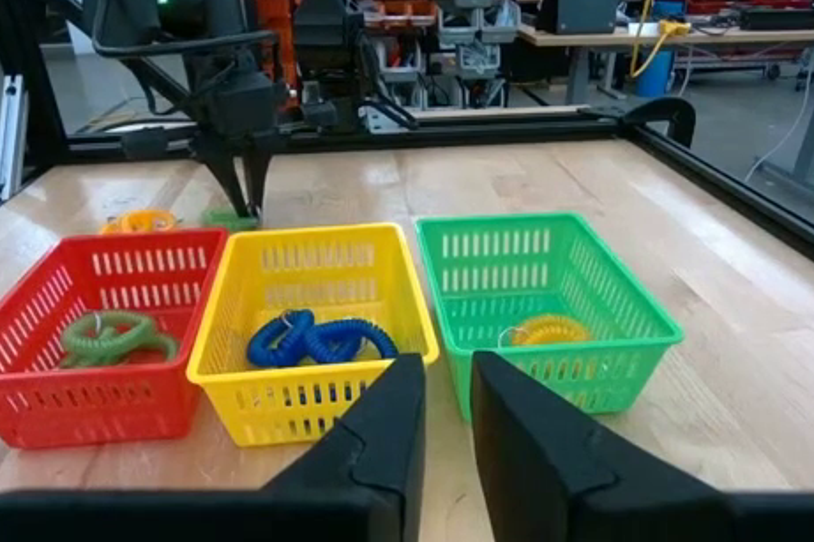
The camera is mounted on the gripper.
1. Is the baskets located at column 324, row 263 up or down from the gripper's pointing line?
down
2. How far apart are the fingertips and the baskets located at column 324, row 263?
0.275 meters
